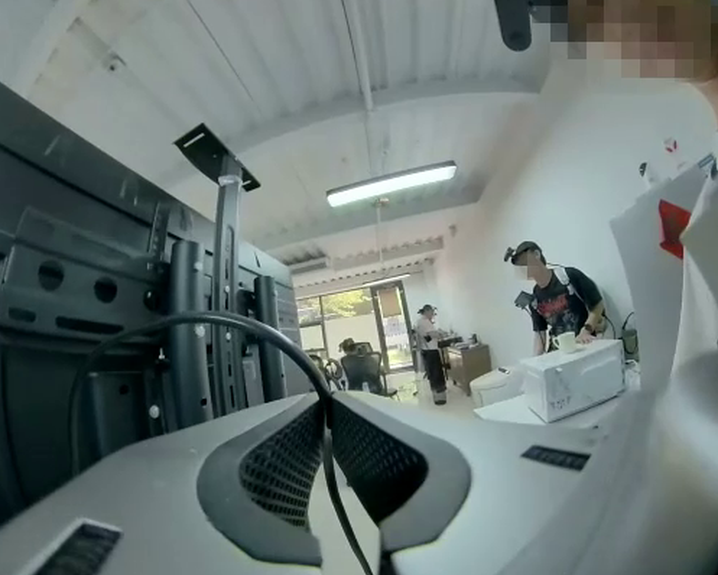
Is distance camera to the point at column 377, row 383 smaller than 5.1 m? True or false?
True
Is distance camera to the point at column 200, row 104 smaller than 2 m? True or false?
True
Is distance camera to the point at column 467, row 331 smaller than 10 m? True or false?
True
Is distance camera to the point at column 360, row 109 smaller than 0.7 m? True or false?
False
Is distance camera to the point at column 477, row 230 smaller than 2 m? True or false?
False
Is distance camera to the point at column 340, row 214 smaller than 6.7 m? True or false?
True
How far is the point at column 272, row 348 from where the picture was taken? [m] Leave out the unit.
0.44
